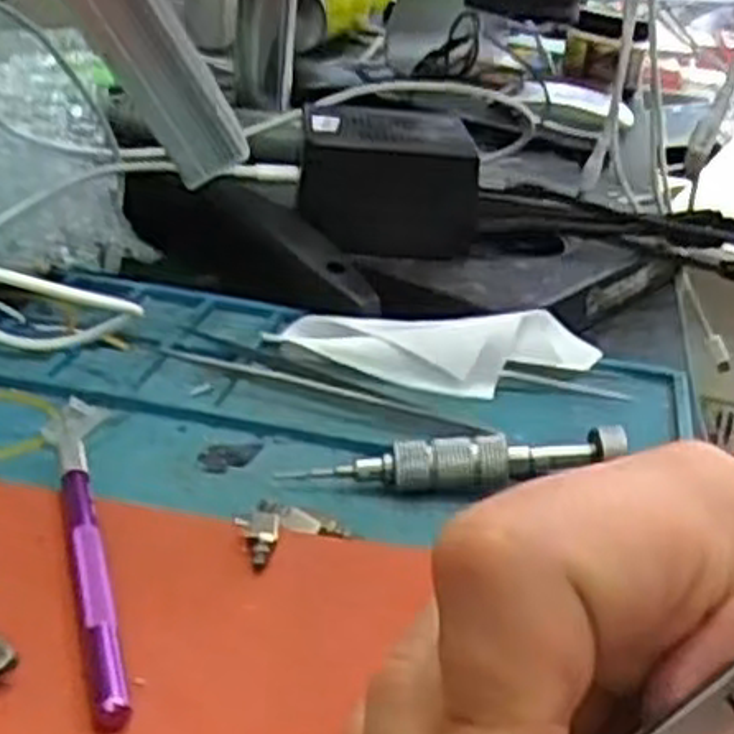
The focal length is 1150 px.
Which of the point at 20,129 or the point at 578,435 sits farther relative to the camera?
the point at 20,129

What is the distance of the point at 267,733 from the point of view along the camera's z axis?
0.249 meters

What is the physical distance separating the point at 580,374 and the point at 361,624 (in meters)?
0.194

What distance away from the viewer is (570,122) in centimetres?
92.0

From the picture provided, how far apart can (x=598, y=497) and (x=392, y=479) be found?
20.0 centimetres

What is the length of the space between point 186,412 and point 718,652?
257 mm

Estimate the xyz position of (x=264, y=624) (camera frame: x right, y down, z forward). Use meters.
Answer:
(-0.025, 0.063, 0.284)

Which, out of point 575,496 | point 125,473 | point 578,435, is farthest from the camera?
point 578,435

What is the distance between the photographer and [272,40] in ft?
2.194

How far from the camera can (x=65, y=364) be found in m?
0.422

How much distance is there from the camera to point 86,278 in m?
0.451

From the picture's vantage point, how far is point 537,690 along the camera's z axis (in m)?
0.152

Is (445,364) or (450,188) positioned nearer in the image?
(445,364)

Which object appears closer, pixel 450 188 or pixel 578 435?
pixel 578 435

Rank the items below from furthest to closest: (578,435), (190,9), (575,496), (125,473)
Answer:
(190,9) → (578,435) → (125,473) → (575,496)

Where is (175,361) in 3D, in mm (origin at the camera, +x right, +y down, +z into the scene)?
(-70, -2, 424)

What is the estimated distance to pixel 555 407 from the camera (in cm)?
43.5

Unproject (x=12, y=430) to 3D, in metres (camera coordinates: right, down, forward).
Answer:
(-0.114, 0.020, 0.376)

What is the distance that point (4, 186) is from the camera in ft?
1.564

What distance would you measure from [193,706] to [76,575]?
5.2 centimetres

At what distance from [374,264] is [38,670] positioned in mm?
281

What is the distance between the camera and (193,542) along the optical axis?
1.024 feet

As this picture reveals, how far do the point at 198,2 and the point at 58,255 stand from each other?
698 millimetres
